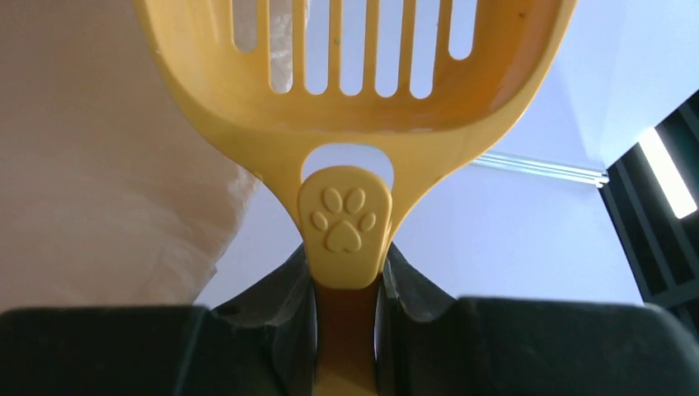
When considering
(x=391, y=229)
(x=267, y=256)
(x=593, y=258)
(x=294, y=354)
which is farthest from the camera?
(x=593, y=258)

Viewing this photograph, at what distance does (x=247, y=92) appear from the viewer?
0.326ft

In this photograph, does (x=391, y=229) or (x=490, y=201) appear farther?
(x=490, y=201)

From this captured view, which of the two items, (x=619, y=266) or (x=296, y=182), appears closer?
(x=296, y=182)

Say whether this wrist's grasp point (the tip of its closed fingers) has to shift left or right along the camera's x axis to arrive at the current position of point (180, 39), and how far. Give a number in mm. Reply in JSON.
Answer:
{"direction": "left", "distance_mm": 36}

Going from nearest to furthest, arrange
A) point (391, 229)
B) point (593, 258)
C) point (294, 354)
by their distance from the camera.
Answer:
point (294, 354) < point (391, 229) < point (593, 258)

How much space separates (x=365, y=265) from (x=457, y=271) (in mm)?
636

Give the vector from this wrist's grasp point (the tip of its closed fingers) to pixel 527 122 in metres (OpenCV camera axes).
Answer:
(0.379, -0.169, 0.571)

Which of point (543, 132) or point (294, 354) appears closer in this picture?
point (294, 354)

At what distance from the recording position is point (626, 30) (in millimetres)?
553

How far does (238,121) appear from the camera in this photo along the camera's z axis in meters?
0.091

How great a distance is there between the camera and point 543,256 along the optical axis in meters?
0.720

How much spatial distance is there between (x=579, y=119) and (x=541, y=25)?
75.0cm

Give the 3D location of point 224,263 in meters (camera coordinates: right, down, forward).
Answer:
(-0.222, 0.124, 0.647)

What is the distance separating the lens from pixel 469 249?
710 mm

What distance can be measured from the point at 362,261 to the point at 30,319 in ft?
0.233

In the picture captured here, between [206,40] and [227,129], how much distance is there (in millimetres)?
27

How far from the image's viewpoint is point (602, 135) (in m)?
0.721

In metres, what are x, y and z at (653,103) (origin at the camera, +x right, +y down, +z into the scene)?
(0.569, -0.171, 0.647)

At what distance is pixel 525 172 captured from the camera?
2.717 feet

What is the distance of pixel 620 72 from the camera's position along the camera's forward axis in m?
0.609

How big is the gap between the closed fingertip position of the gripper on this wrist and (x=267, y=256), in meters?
0.541

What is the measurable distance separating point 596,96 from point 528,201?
0.247 m

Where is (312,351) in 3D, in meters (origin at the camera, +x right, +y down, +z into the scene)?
(-0.009, 0.044, 0.099)

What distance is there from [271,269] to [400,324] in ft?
2.018

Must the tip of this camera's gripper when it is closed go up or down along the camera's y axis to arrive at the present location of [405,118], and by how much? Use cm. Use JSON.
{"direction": "up", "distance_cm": 4.0}

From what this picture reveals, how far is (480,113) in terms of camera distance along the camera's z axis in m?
0.091
